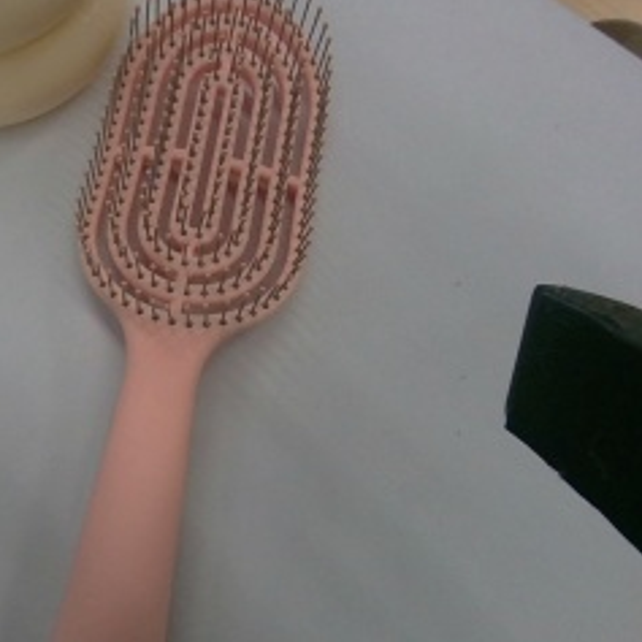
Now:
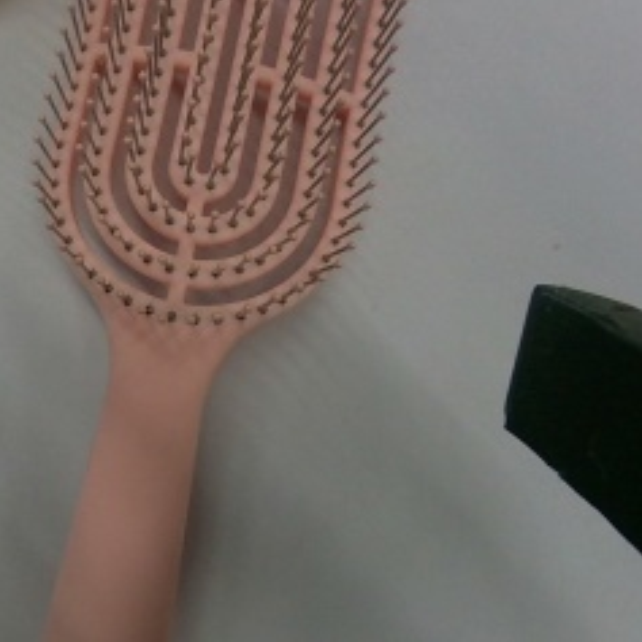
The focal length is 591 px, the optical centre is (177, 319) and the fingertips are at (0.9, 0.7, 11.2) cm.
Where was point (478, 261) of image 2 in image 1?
[401, 295]
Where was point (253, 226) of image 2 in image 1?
[230, 262]
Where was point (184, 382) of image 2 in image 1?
[182, 369]
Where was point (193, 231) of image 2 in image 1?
[187, 265]
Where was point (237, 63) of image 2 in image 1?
[216, 157]
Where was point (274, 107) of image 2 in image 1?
[243, 185]
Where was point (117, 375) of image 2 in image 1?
[131, 366]
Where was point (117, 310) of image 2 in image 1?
[133, 317]
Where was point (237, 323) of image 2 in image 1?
[220, 327]
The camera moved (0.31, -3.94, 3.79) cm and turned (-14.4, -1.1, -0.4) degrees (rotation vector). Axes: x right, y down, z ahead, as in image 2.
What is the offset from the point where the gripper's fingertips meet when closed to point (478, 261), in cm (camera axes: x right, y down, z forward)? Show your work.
In image 1: (401, 295)
Lens distortion: small
Corrected for the turn = (401, 295) rotated by (14.4, 1.1, 0.4) degrees = (425, 142)
Shift in y = 142 - 261 = -119 px
Pixels from centre = 142 - 319 = -177 px
Depth = (focal length * move down - pixels from centre * move ahead) / shift = (591 * (-3.94) - (-177) * 3.79) / (-119) = (-2328.54 - (-670.83)) / (-119) = -1657.71 / (-119) = 13.9 cm
Right of the camera = (x - centre x) * depth / focal length = (478 - 177) * 13.9 / 591 = 7.1 cm
Down from the camera = (y - centre y) * depth / focal length = (261 - 319) * 13.9 / 591 = -1.4 cm
From the fingertips = (right, down, depth) - fingertips = (7.1, -1.4, 13.9) - (0.9, 0.7, 11.2) = (6.2, -2.1, 2.7) cm
Between the fingers? no
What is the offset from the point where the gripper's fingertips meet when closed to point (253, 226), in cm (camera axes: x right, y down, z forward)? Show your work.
In image 1: (230, 262)
Lens distortion: small
Corrected for the turn = (230, 262) rotated by (14.4, 1.1, 0.4) degrees = (246, 105)
Shift in y = 105 - 226 = -121 px
Pixels from centre = 105 - 319 = -214 px
Depth = (focal length * move down - pixels from centre * move ahead) / shift = (591 * (-3.94) - (-214) * 3.79) / (-121) = (-2328.54 - (-811.06)) / (-121) = -1517.48 / (-121) = 12.5 cm
Right of the camera = (x - centre x) * depth / focal length = (253 - 177) * 12.5 / 591 = 1.6 cm
Down from the camera = (y - centre y) * depth / focal length = (226 - 319) * 12.5 / 591 = -2.0 cm
From the fingertips = (right, down, depth) - fingertips = (1.6, -2.0, 12.5) - (0.9, 0.7, 11.2) = (0.7, -2.7, 1.3) cm
Between the fingers? no
